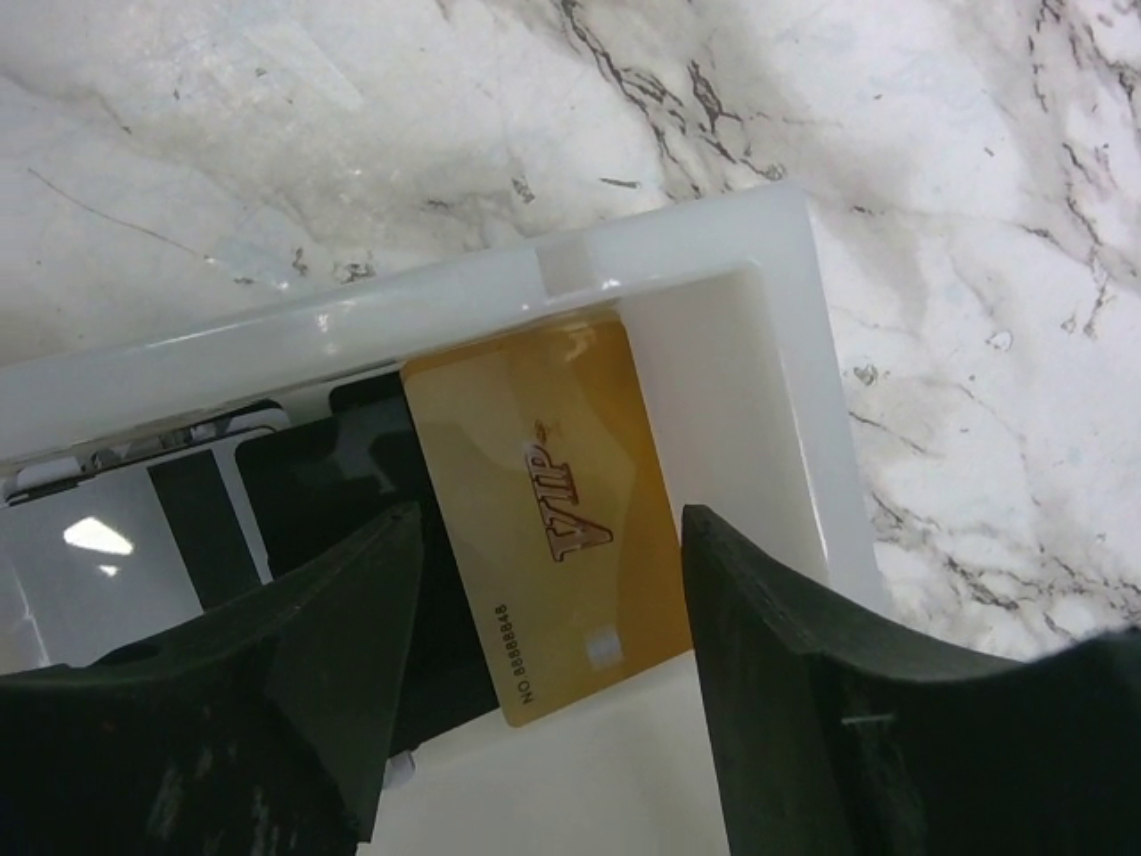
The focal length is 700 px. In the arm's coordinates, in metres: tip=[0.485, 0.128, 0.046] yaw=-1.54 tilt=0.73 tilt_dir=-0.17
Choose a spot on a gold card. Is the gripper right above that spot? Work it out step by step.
Gold card: at (532, 423)
Spot straight below the gripper: (534, 496)
Offset right in the picture ≈ 0.000 m
Offset up in the picture ≈ 0.017 m
Picture right, in the arm's axes = (cos(yaw), sin(yaw)) = (cos(-1.54), sin(-1.54)) = (0.031, -1.000)
Picture up, in the arm's axes = (-sin(yaw), cos(yaw)) = (1.000, 0.031)
Move = offset right × picture right + offset up × picture up = 0.000 × (0.031, -1.000) + 0.017 × (1.000, 0.031) = (0.017, 0.001) m
Target = tip + move = (0.485, 0.128) + (0.017, 0.001) = (0.502, 0.129) m
Length of the move = √(0.017² + 0.001²) = 0.017 m
Lined up (within 0.02 m)? 0.017 < 0.02, so yes
